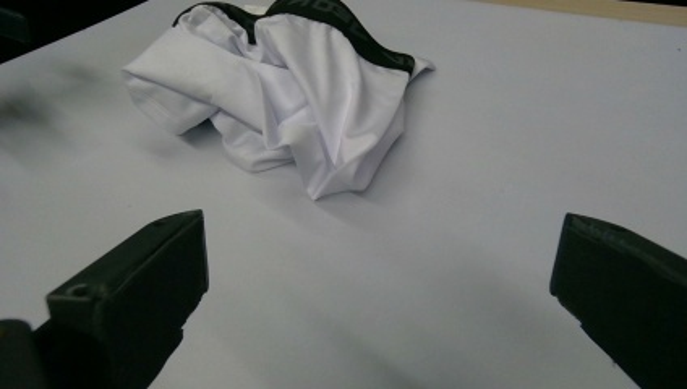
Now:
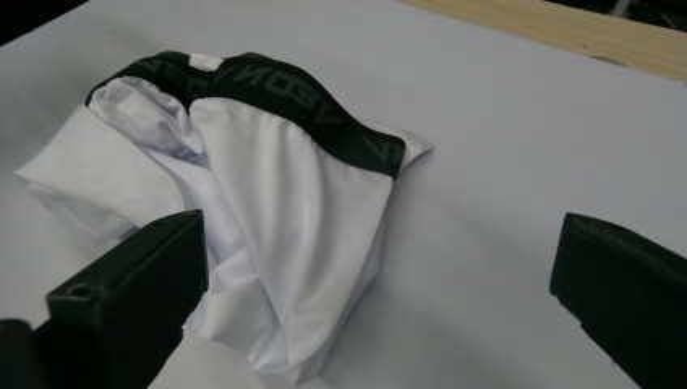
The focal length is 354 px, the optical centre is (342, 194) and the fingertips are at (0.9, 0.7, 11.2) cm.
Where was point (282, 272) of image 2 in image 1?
[334, 119]
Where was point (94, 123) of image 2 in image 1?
[182, 34]
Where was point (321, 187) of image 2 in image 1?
[358, 70]
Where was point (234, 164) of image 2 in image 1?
[295, 48]
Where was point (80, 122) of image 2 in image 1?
[171, 34]
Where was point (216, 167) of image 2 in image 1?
[282, 49]
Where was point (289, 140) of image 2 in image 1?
[333, 39]
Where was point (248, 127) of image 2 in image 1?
[303, 29]
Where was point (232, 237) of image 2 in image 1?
[293, 104]
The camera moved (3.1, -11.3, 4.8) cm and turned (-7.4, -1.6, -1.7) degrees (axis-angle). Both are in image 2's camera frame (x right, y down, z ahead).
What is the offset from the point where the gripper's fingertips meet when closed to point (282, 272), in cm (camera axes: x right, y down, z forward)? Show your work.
In image 1: (334, 119)
Lens distortion: small
Without the rotation = (334, 119) rotated by (7.4, 1.6, 1.7) degrees = (347, 70)
Shift in y = 70 - 272 = -202 px
Pixels from centre = 70 - 194 = -124 px
Depth = (focal length × move down - pixels from centre × move ahead) / shift = (354 × (-11.3) - (-124) × 4.8) / (-202) = (-4000.2 - (-595.2)) / (-202) = -3405 / (-202) = 16.9 cm
Right of the camera = (x - centre x) × depth / focal length = (282 - 342) × 16.9 / 354 = -2.9 cm
Down from the camera = (y - centre y) × depth / focal length = (272 - 194) × 16.9 / 354 = 3.7 cm
Offset = (right, down, depth) - fingertips = (-2.9, 3.7, 16.9) - (0.9, 0.7, 11.2) = (-3.8, 3.0, 5.7) cm
Is that point where the fingertips would close? no
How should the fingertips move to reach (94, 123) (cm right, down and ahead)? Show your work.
In image 1: (182, 34)
Lens distortion: small
Without the rotation = (182, 34) rotated by (7.4, 1.6, 1.7) degrees = (189, -27)
Shift in y = -27 - 123 = -150 px
Pixels from centre = -27 - 194 = -221 px
Depth = (focal length × move down - pixels from centre × move ahead) / shift = (354 × (-11.3) - (-221) × 4.8) / (-150) = (-4000.2 - (-1060.8)) / (-150) = -2939.4 / (-150) = 19.6 cm
Right of the camera ≈ -13.9 cm
Down from the camera ≈ -3.9 cm
Offset = (right, down, depth) - fingertips = (-13.9, -3.9, 19.6) - (0.9, 0.7, 11.2) = (-14.8, -4.6, 8.4) cm
Is that point where the fingertips would close? no
